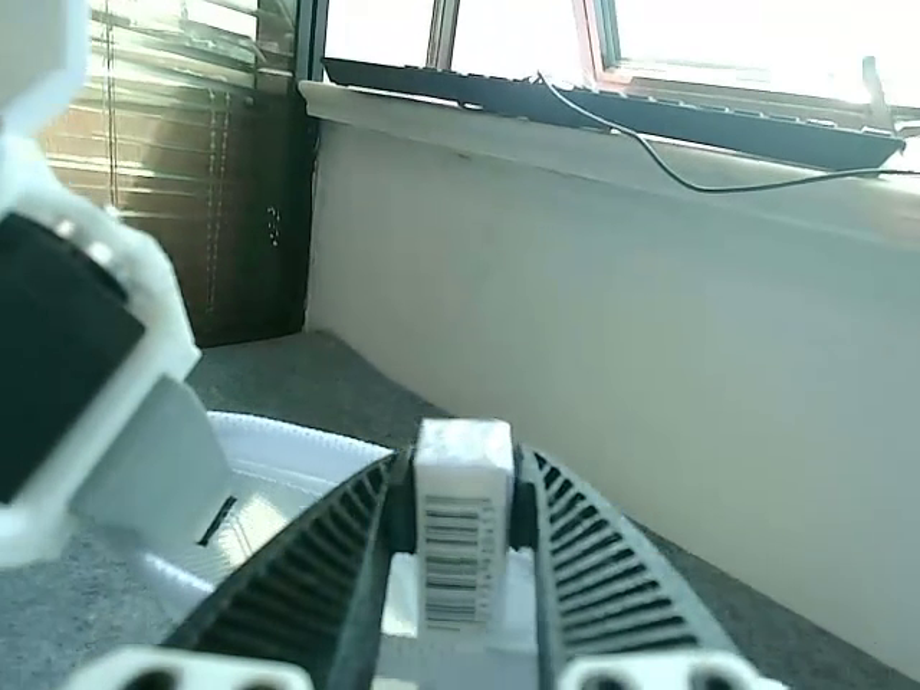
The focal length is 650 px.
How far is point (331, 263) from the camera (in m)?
0.663
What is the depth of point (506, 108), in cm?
45.0
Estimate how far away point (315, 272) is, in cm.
68.4
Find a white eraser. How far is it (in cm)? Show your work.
Pixel: (460, 516)
Endpoints: (463, 419), (463, 630)
Apparent size = 630 - 419 = 211 px
Real size: about 4.1 cm
Depth = focal length * real size / apparent size = 650 * 4.1 / 211 = 12.6 cm
